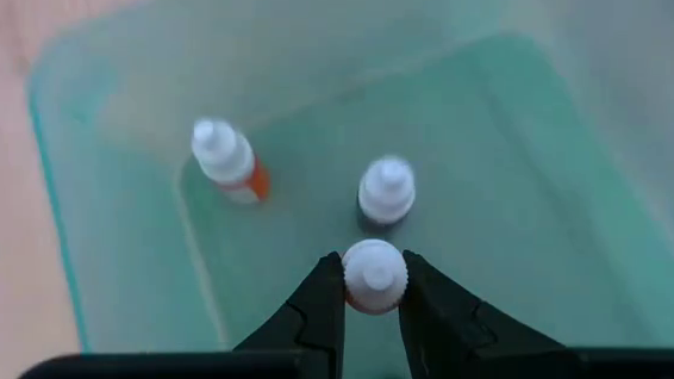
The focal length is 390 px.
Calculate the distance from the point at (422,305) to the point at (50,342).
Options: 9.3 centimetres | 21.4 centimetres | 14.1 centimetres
14.1 centimetres
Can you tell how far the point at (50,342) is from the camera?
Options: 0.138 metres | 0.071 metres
0.138 metres
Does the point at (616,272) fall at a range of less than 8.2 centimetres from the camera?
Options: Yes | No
No
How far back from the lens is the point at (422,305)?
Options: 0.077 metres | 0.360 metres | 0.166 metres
0.077 metres
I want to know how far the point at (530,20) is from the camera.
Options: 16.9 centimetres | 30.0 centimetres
16.9 centimetres
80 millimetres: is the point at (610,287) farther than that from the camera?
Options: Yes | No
Yes
